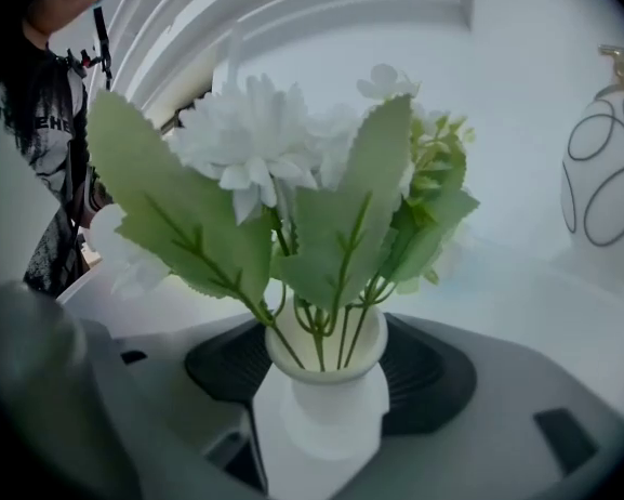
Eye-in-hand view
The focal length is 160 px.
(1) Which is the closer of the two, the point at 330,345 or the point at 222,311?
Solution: The point at 330,345.
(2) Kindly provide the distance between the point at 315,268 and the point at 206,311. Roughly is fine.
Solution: 51 cm.
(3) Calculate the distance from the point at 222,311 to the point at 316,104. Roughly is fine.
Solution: 69 cm.
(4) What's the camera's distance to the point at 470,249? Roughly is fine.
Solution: 31 cm.
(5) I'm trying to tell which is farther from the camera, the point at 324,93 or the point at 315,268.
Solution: The point at 324,93.
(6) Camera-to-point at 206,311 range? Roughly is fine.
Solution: 43 cm.
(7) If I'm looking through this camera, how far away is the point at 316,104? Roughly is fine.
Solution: 42 cm.
